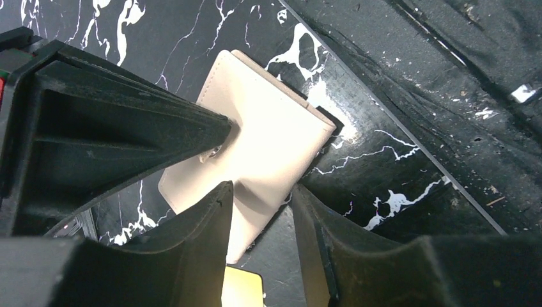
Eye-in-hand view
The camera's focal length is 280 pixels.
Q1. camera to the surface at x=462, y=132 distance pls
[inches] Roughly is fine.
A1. 5 in

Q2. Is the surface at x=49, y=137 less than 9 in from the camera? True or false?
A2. true

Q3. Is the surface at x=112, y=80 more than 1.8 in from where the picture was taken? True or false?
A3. true

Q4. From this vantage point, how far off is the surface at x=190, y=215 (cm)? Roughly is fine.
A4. 10 cm

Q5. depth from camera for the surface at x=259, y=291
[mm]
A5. 175 mm

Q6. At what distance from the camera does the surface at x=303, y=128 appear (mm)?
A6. 135 mm

